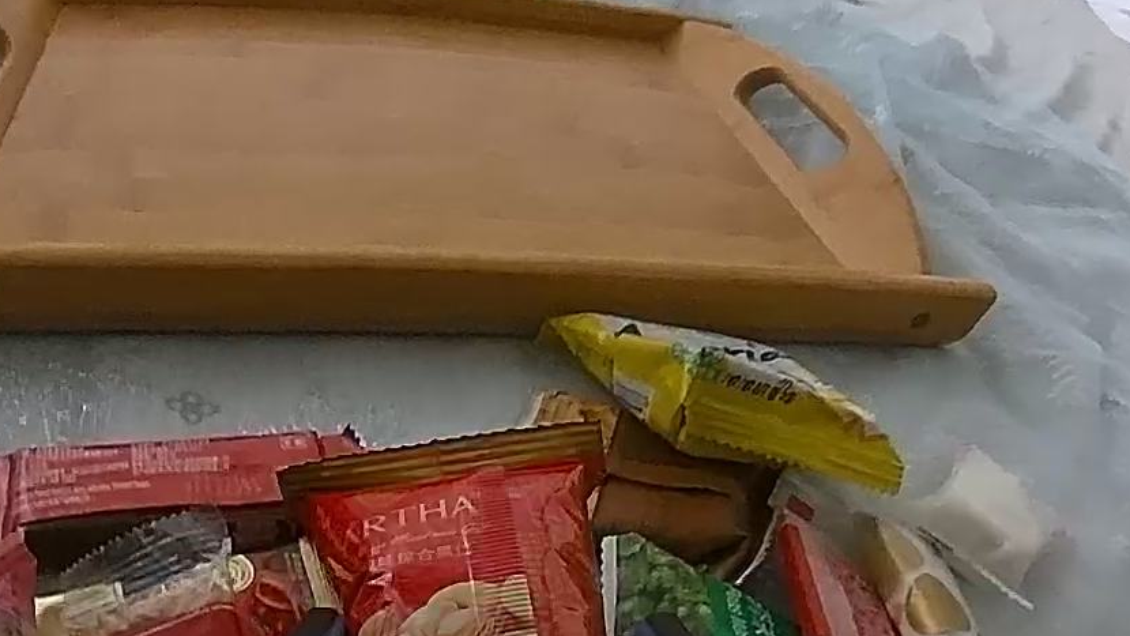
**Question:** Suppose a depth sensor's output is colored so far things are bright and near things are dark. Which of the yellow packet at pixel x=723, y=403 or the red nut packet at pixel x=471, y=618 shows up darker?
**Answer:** the red nut packet

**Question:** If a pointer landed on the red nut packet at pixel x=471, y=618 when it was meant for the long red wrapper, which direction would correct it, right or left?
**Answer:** left

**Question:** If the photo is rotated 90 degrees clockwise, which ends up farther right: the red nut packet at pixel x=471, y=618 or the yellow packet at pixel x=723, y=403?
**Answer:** the yellow packet

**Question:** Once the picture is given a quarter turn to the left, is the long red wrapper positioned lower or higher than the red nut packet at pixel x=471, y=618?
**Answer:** lower

